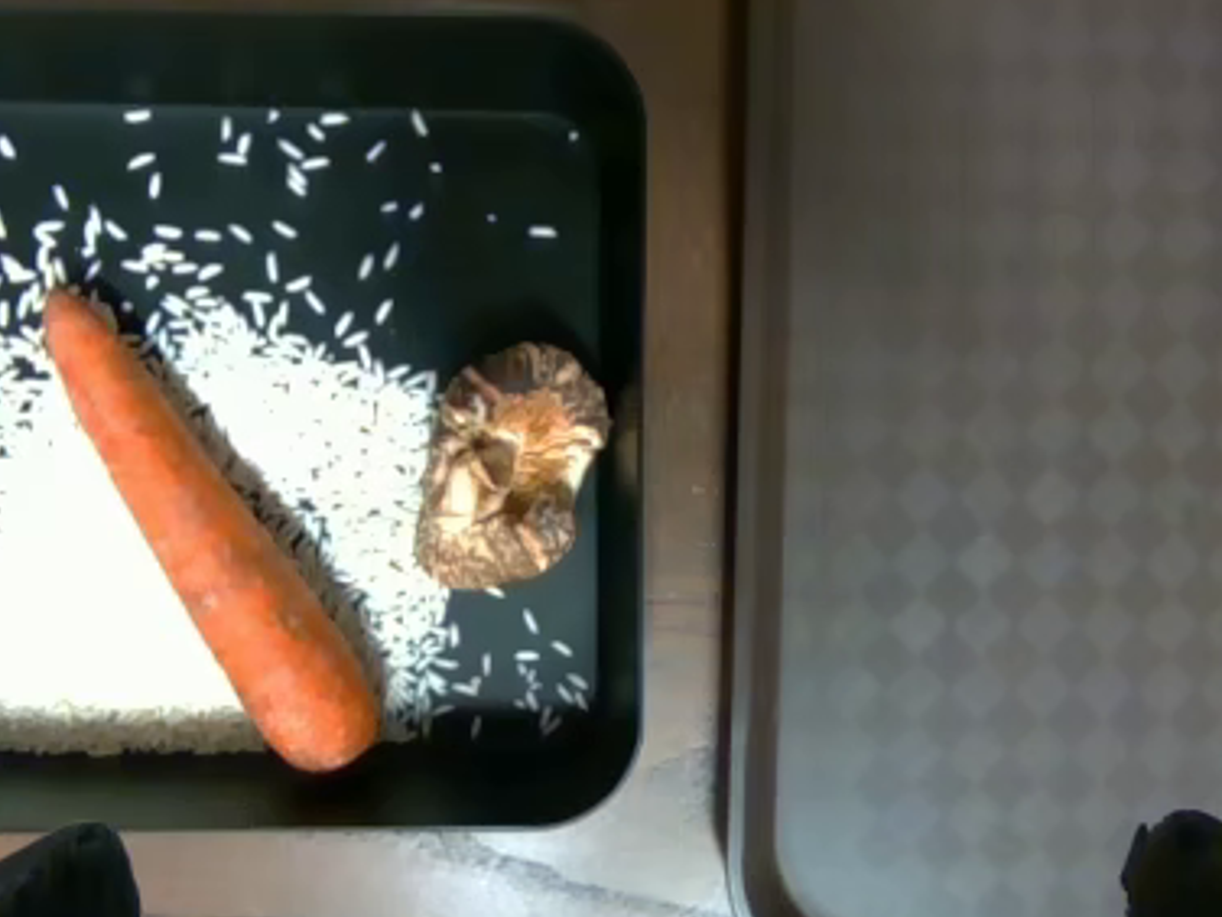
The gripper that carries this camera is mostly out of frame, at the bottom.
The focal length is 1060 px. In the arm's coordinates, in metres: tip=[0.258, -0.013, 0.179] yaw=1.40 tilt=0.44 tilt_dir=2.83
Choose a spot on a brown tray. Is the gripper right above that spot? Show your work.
Brown tray: at (1200, 476)
Going straight down, the gripper lands at: (585, 607)
Gap right in the picture ≈ 0.169 m
Gap up in the picture ≈ 0.037 m
Picture right, in the arm's axes = (cos(yaw), sin(yaw)) = (cos(1.40), sin(1.40)) = (0.170, 0.985)
Picture up, in the arm's axes = (-sin(yaw), cos(yaw)) = (-0.985, 0.170)
Move = gap right × picture right + gap up × picture up = 0.169 × (0.170, 0.985) + 0.037 × (-0.985, 0.170) = (-0.008, 0.173) m
Goal = tip + move = (0.258, -0.013) + (-0.008, 0.173) = (0.250, 0.160) m
Length of the move = √((-0.008)² + 0.173²) = 0.173 m
Lined up (within 0.02 m)? 0.173 ≥ 0.02, so no
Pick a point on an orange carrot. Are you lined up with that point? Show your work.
Orange carrot: at (255, 609)
Going straight down, the gripper lands at: (585, 607)
Gap right in the picture ≈ -0.080 m
Gap up in the picture ≈ 0.003 m
Picture right, in the arm's axes = (cos(yaw), sin(yaw)) = (cos(1.40), sin(1.40)) = (0.170, 0.985)
Picture up, in the arm's axes = (-sin(yaw), cos(yaw)) = (-0.985, 0.170)
Move = gap right × picture right + gap up × picture up = -0.080 × (0.170, 0.985) + 0.003 × (-0.985, 0.170) = (-0.017, -0.078) m
Goal = tip + move = (0.258, -0.013) + (-0.017, -0.078) = (0.241, -0.091) m
Length of the move = √((-0.017)² + (-0.078)²) = 0.080 m
Lined up (within 0.02 m)? 0.080 ≥ 0.02, so no
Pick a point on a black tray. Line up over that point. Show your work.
Black tray: at (466, 69)
Going straight down, the gripper lands at: (585, 607)
Gap right in the picture ≈ -0.032 m
Gap up in the picture ≈ 0.137 m
Picture right, in the arm's axes = (cos(yaw), sin(yaw)) = (cos(1.40), sin(1.40)) = (0.170, 0.985)
Picture up, in the arm's axes = (-sin(yaw), cos(yaw)) = (-0.985, 0.170)
Move = gap right × picture right + gap up × picture up = -0.032 × (0.170, 0.985) + 0.137 × (-0.985, 0.170) = (-0.140, -0.008) m
Goal = tip + move = (0.258, -0.013) + (-0.140, -0.008) = (0.118, -0.021) m
Length of the move = √((-0.140)² + (-0.008)²) = 0.140 m
Lined up to begin with (within 0.02 m)? 0.140 ≥ 0.02, so no
